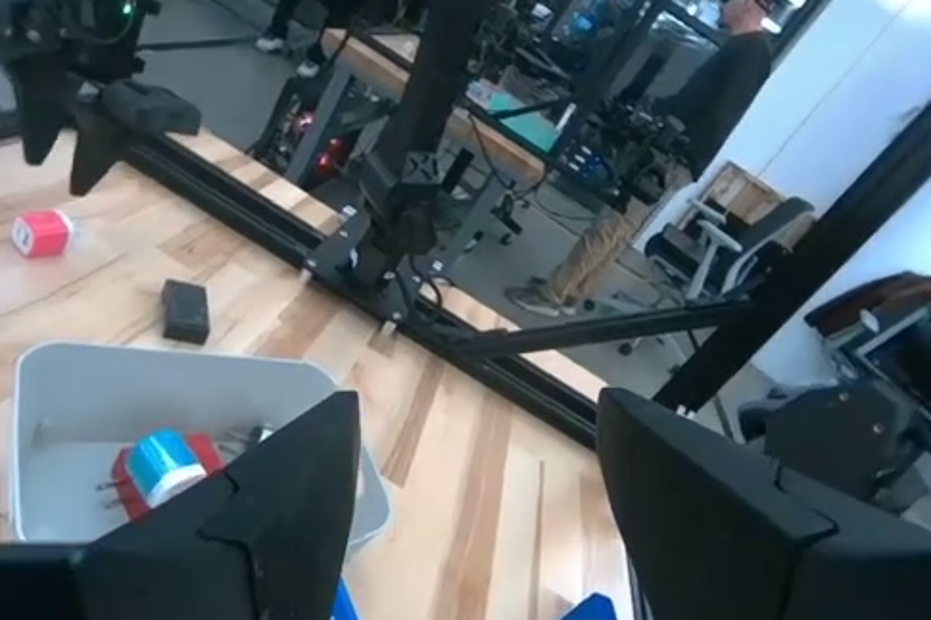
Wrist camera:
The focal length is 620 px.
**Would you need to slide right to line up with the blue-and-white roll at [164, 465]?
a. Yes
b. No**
b

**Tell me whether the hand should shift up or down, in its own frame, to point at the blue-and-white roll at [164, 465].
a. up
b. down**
b

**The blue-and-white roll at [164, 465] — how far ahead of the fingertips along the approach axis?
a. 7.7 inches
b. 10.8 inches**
a

